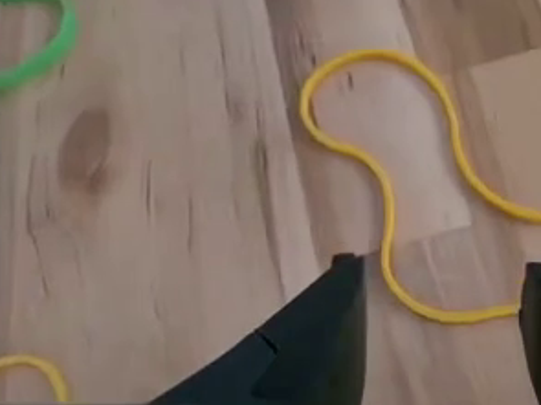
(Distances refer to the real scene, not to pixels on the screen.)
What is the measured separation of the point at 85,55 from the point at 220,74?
0.051m

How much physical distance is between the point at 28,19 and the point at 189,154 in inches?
3.64

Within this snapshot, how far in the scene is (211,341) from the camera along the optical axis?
0.165 meters

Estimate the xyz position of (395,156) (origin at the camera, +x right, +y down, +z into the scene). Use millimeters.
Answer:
(36, -13, 170)

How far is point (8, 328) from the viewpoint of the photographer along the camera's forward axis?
0.184 m

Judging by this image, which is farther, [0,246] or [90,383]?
[0,246]

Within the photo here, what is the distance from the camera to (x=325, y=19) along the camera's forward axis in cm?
19.8

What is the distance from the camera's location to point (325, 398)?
7.0 cm

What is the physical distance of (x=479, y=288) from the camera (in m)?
0.148

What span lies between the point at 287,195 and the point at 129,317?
0.054 m

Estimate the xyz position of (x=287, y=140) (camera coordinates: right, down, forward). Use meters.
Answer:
(0.006, -0.019, 0.183)

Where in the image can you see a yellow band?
(532, 215)

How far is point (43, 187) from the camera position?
20.2 cm

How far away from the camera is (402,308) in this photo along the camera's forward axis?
0.153 m

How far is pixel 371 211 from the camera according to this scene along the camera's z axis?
16.6cm

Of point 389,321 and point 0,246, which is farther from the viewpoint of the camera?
point 0,246

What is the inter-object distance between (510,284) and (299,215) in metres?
0.062

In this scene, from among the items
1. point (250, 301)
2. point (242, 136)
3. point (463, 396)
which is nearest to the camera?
point (463, 396)
